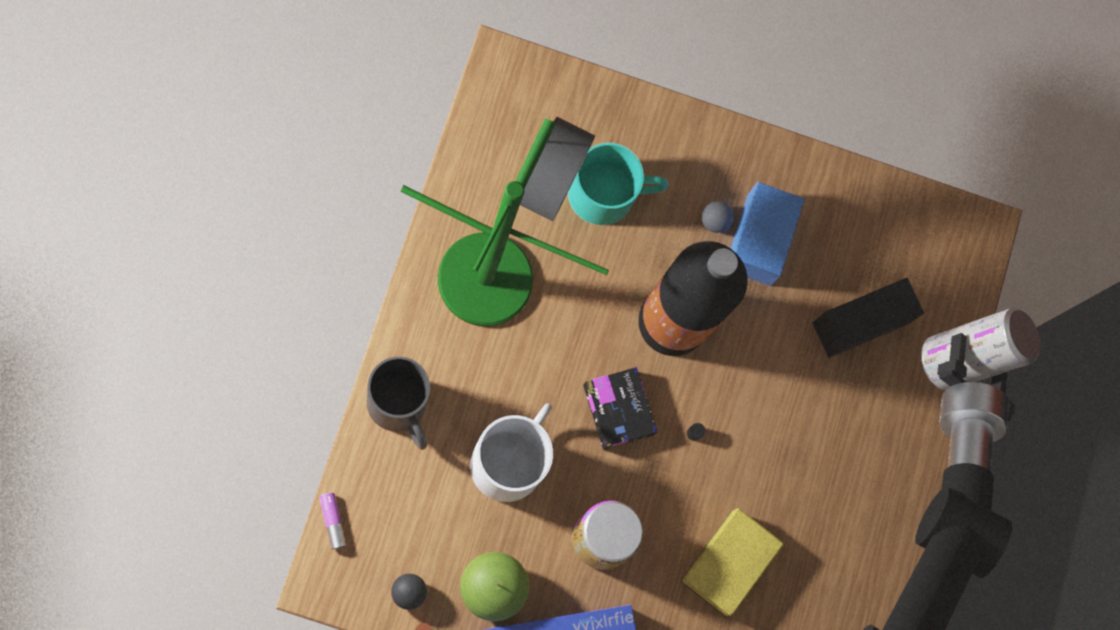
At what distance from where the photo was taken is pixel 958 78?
3.38 meters

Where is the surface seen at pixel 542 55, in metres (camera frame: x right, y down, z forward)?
(-0.023, -0.332, 2.307)

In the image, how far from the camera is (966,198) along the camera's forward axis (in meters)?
2.33

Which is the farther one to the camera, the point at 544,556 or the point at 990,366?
the point at 544,556

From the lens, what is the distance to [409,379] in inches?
86.35

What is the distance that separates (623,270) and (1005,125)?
1.38m

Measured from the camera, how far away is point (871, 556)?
2.22 metres

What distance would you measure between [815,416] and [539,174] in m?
0.53

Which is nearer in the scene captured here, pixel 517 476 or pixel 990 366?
pixel 990 366

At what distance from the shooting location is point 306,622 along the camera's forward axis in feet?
9.93

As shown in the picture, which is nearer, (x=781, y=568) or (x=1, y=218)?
(x=781, y=568)

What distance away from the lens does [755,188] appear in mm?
2242

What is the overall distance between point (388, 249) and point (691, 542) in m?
1.16

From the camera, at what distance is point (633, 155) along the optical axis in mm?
2209

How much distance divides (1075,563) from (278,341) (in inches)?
56.35

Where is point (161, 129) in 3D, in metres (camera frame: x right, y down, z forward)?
(-0.703, -0.327, 3.179)

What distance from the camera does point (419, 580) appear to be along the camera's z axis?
6.933 ft
